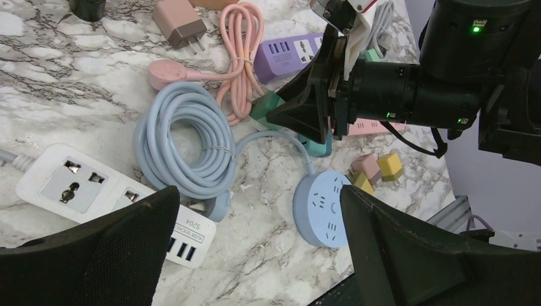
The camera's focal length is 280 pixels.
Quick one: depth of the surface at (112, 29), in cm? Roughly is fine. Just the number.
28
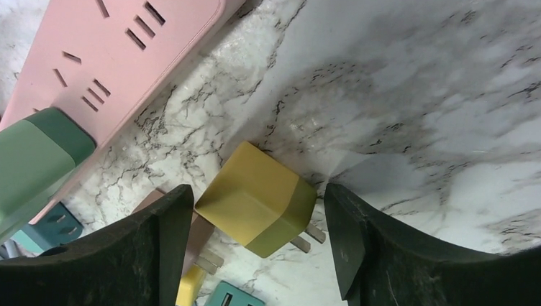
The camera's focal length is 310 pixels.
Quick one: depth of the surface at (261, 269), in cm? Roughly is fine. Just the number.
21
